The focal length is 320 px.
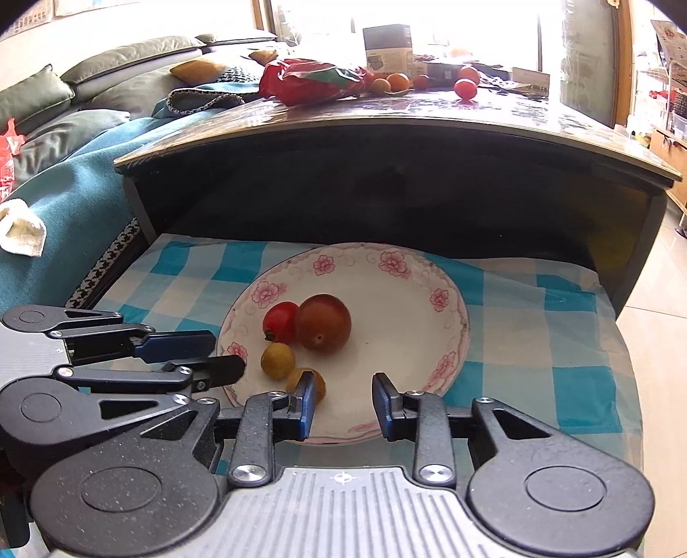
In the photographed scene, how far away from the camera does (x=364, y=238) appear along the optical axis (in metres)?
0.303

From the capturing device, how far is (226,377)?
16.8cm

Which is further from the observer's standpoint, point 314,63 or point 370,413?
point 314,63

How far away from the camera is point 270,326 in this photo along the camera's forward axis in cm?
22.8

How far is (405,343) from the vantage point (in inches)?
8.69

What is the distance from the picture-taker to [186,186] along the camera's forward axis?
0.320 m

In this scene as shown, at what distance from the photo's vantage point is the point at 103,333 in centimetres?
13.9

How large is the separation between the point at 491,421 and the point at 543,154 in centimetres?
21.1

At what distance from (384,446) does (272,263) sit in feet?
0.688

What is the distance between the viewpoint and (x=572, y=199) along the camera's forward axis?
20.4 cm

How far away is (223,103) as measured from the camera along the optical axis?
56.9cm

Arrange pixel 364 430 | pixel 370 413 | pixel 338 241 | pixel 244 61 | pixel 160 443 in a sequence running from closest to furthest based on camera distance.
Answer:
pixel 160 443 → pixel 364 430 → pixel 370 413 → pixel 338 241 → pixel 244 61

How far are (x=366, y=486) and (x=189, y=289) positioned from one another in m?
0.317

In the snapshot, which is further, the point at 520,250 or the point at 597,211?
the point at 520,250

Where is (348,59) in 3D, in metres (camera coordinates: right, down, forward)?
(0.012, -0.636, 0.654)

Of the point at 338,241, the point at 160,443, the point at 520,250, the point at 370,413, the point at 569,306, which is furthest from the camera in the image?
the point at 338,241

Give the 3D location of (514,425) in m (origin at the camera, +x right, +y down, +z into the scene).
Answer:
(0.047, 0.034, 0.075)

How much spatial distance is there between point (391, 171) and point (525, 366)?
0.601ft

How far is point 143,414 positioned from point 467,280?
0.243 metres

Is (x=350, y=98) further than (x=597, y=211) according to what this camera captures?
Yes

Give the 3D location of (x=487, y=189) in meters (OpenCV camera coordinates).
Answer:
(0.116, -0.092, 0.228)

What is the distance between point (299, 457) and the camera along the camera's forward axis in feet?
0.597

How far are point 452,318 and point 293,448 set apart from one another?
0.445 ft
